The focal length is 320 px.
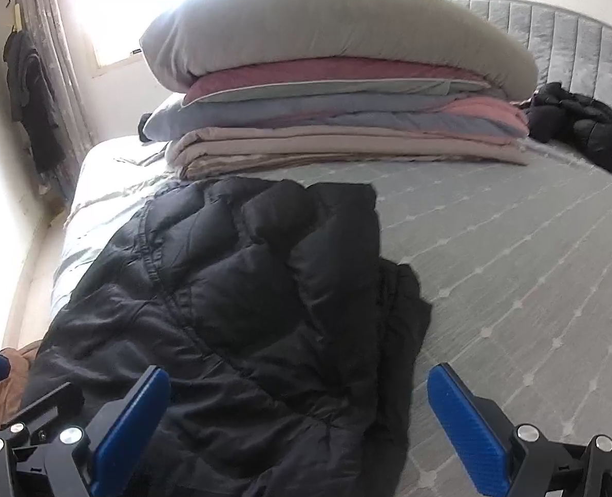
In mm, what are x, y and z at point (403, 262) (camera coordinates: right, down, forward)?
(114, 15, 357)

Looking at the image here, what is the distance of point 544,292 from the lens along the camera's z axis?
0.978 ft

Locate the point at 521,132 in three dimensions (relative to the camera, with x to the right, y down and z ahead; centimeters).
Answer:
(47.0, -26.6, 54.3)

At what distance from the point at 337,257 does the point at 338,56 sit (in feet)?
1.56

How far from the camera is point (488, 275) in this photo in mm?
326

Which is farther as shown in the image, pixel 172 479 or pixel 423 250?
pixel 423 250

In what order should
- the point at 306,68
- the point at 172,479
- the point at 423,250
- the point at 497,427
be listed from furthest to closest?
the point at 306,68 → the point at 423,250 → the point at 172,479 → the point at 497,427

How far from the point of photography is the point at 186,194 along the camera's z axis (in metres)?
0.27

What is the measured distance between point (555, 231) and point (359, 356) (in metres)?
0.46

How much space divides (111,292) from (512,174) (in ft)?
2.28

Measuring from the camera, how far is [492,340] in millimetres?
255

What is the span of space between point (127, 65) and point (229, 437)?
217.8 cm

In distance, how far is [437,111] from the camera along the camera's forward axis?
1.829 ft

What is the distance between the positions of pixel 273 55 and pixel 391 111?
243mm

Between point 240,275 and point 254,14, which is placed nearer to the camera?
point 240,275

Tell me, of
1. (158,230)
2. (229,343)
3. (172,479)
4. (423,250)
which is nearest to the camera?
(172,479)

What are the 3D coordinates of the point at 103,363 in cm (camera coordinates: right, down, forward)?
(-12.0, 6.5, 15.0)

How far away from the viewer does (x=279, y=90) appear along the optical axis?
1.725 feet

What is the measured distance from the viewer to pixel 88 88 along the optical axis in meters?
1.46

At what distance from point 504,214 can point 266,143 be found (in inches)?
16.89

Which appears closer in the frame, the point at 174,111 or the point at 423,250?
the point at 423,250

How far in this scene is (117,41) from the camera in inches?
55.96

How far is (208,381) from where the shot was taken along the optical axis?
0.456ft
